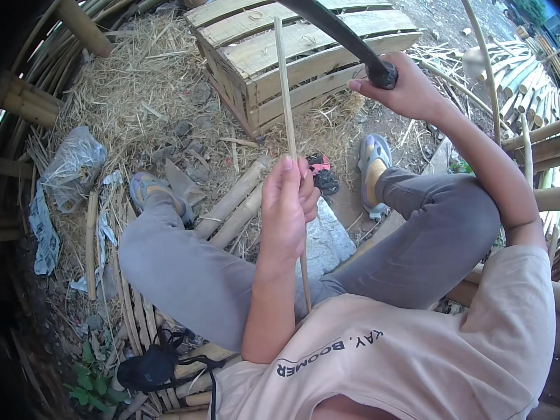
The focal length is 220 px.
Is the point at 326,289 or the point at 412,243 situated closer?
the point at 412,243

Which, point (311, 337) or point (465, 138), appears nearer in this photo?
point (465, 138)

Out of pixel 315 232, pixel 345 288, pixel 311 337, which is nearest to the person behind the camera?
pixel 311 337

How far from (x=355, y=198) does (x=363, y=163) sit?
12.1 cm

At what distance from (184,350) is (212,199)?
57.1cm

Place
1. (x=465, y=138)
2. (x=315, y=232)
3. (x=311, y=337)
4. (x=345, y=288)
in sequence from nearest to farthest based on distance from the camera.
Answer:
1. (x=465, y=138)
2. (x=311, y=337)
3. (x=345, y=288)
4. (x=315, y=232)

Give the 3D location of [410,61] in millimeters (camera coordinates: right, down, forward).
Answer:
(149, -180, 174)

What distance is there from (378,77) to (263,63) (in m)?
0.25

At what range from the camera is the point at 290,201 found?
22.6 centimetres

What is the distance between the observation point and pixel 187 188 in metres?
0.66

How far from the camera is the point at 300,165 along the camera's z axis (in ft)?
0.81

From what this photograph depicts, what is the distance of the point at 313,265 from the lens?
57.1cm

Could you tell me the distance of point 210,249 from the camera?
325mm

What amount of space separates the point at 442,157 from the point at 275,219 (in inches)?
33.88

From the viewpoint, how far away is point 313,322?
30.5 cm

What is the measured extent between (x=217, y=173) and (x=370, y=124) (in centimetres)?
59.6

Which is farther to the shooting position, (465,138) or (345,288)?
(345,288)

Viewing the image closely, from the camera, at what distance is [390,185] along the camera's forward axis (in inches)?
19.57

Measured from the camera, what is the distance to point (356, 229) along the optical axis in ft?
2.24

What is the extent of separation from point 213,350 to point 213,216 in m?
0.43

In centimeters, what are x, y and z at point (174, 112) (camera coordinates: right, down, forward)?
(-41.0, -37.2, 69.2)

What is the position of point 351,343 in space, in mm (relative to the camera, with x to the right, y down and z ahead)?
(86, 165, 219)

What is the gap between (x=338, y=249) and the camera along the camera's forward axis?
580mm
